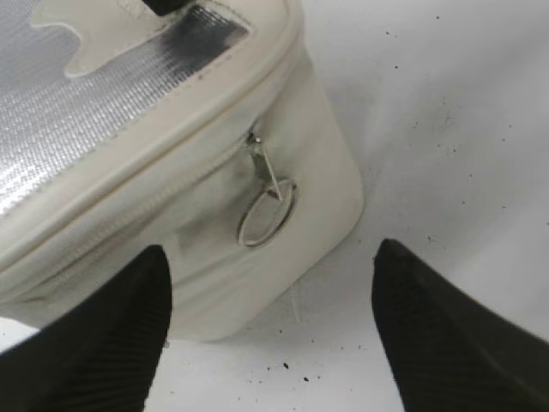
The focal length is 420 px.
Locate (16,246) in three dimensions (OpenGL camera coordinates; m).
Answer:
(-0.066, -0.014, -0.107)

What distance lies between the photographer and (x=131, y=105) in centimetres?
12.2

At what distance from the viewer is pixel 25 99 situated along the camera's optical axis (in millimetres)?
147

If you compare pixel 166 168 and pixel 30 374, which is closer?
pixel 30 374

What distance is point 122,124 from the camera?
0.118m

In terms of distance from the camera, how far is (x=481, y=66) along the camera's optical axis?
0.747ft

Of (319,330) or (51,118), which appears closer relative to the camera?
(51,118)

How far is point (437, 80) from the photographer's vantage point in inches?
9.22

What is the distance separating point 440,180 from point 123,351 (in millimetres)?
172

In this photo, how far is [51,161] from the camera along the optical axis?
120mm

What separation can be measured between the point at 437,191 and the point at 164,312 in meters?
0.149

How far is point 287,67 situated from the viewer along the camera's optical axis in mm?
122

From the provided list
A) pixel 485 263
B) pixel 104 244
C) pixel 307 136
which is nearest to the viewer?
pixel 104 244

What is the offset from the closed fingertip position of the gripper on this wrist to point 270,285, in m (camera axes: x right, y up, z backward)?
(-0.002, -0.021, -0.084)

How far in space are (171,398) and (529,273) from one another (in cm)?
17.8

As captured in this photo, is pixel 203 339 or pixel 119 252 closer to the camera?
pixel 119 252

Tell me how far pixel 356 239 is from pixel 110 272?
4.98 inches

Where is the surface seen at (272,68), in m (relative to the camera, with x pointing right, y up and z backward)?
(-0.001, 0.034, -0.118)

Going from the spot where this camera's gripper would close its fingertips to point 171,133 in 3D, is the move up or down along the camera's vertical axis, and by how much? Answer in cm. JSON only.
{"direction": "up", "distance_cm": 4.1}

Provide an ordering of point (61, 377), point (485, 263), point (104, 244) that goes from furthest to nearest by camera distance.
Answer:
point (485, 263), point (104, 244), point (61, 377)

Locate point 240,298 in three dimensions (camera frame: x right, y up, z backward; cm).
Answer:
(-1.6, -4.9, -19.2)

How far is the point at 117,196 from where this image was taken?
4.38 inches

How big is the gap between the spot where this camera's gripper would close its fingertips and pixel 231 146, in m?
0.040

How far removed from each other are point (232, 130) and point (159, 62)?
3.7cm

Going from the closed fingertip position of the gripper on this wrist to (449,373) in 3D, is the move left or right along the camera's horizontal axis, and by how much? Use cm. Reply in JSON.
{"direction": "right", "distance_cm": 3.2}

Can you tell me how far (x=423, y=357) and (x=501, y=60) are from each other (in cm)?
19.3

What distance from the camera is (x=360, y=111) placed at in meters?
0.246
